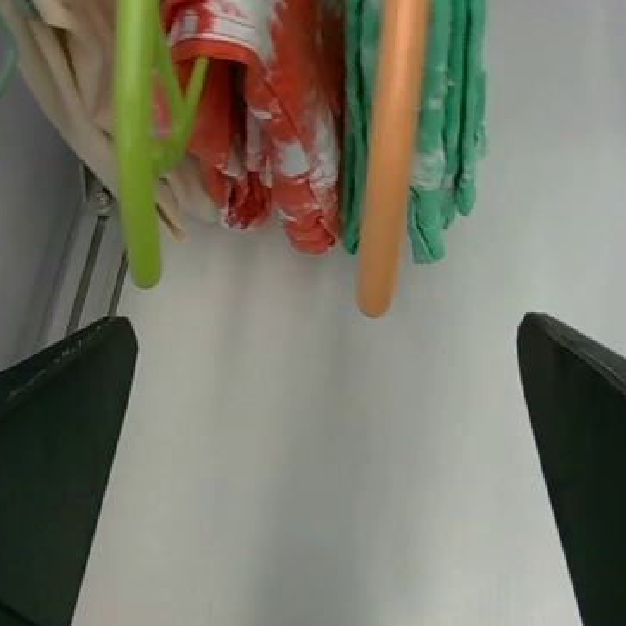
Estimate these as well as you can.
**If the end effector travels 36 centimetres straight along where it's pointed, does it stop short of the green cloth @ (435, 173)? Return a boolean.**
False

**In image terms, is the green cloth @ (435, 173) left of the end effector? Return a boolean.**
False

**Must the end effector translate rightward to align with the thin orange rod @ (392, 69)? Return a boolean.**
True

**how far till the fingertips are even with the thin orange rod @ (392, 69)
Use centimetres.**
6.1 centimetres.

